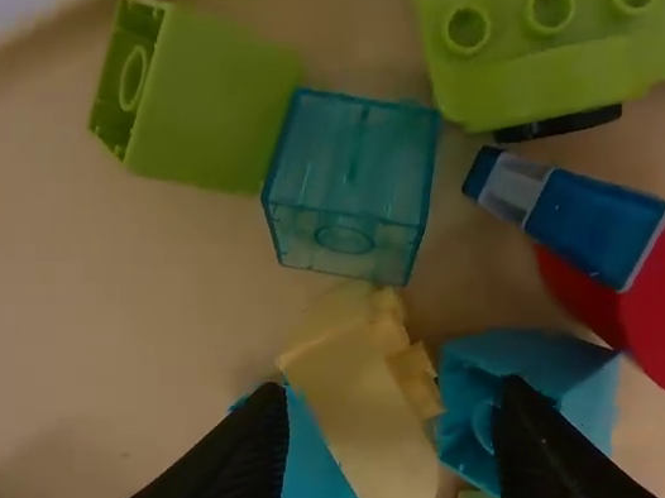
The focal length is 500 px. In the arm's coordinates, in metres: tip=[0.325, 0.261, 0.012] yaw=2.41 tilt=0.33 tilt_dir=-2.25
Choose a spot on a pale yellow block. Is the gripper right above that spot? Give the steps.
Pale yellow block: pixel (366, 420)
Going straight down, the gripper lands at: (393, 393)
Error right in the picture ≈ -0.006 m
Error up in the picture ≈ -0.007 m
Picture right, in the arm's axes = (cos(yaw), sin(yaw)) = (cos(2.41), sin(2.41)) = (-0.744, 0.668)
Picture up, in the arm's axes = (-sin(yaw), cos(yaw)) = (-0.668, -0.744)
Move = error right × picture right + error up × picture up = -0.006 × (-0.744, 0.668) + (-0.007) × (-0.668, -0.744) = (0.009, 0.001) m
Goal = tip + move = (0.325, 0.261) + (0.009, 0.001) = (0.334, 0.262) m
Length of the move = √(0.009² + 0.001²) = 0.009 m
Lined up (within 0.02 m)? 0.009 < 0.02, so yes
